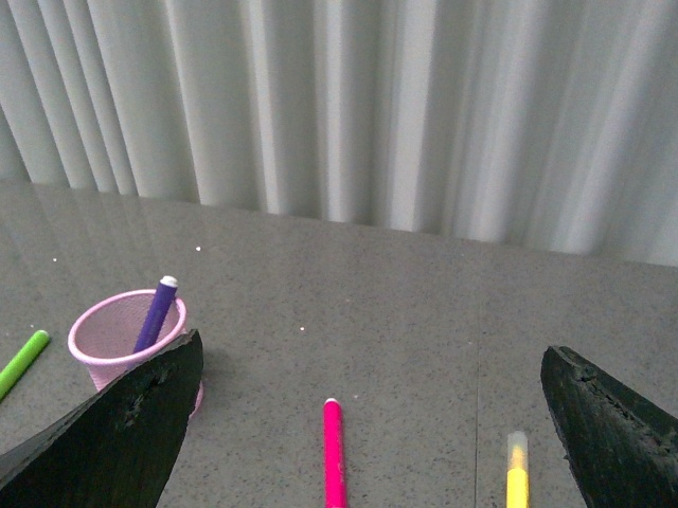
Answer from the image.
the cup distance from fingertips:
13.3 in
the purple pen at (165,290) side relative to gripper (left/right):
left
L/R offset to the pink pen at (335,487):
0.4 in to the left
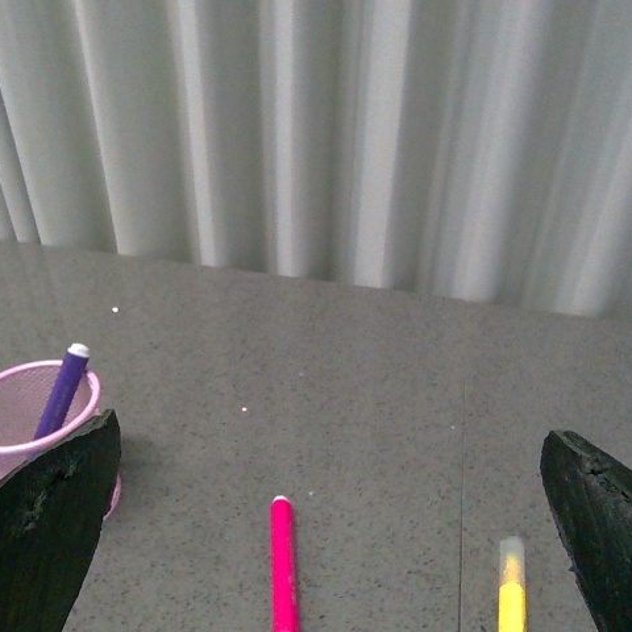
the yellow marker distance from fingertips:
11.5 in
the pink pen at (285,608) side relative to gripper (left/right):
left
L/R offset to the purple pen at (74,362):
6.0 in to the left
